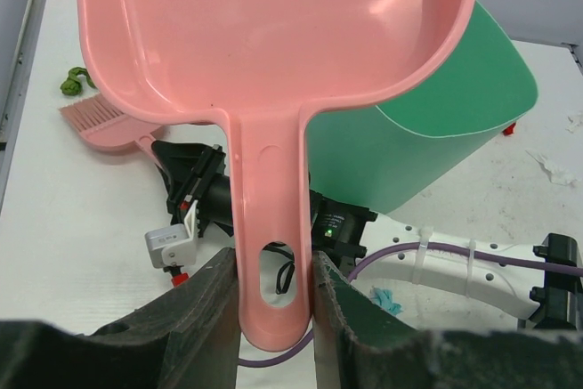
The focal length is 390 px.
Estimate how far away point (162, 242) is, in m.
0.392
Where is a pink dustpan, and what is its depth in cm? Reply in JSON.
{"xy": [242, 61], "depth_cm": 16.0}
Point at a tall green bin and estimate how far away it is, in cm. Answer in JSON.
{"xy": [384, 148], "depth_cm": 35.0}
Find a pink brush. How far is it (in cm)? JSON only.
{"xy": [111, 132], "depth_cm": 51.0}
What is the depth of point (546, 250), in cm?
37.9
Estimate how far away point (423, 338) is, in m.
0.033
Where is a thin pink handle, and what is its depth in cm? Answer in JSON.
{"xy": [266, 136], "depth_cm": 13.2}
